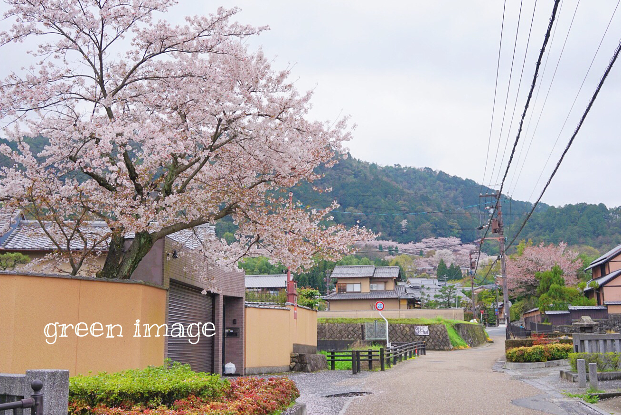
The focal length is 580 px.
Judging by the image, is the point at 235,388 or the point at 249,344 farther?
the point at 249,344

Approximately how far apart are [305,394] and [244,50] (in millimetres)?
8577

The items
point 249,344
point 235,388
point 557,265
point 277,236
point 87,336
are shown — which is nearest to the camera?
point 235,388

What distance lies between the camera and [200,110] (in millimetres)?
12790

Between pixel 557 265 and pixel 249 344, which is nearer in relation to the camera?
pixel 249 344

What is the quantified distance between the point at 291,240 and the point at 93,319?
4.74 meters

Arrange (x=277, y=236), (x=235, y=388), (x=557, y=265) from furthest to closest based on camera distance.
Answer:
(x=557, y=265), (x=277, y=236), (x=235, y=388)

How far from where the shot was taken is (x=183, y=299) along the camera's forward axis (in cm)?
1696

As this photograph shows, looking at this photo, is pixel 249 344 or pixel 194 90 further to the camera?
pixel 249 344

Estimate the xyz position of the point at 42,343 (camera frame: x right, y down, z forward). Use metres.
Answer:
(-4.83, 2.44, 10.38)

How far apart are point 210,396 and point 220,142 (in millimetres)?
6824

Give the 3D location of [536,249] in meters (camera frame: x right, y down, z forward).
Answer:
(23.22, 4.35, 59.26)

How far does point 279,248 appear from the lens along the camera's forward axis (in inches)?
544

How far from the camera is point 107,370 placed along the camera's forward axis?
1141 cm

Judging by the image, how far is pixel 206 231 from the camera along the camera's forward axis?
1606 cm

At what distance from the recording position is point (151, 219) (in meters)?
11.8

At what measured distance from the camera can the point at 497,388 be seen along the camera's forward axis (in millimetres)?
14993

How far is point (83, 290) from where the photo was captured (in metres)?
11.2

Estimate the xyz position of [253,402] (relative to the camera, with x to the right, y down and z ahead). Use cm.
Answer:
(-84, 289, 860)

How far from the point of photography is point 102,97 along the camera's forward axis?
12566 mm

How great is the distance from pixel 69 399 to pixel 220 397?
6.76ft

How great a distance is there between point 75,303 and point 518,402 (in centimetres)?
919

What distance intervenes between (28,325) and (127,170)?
3879mm
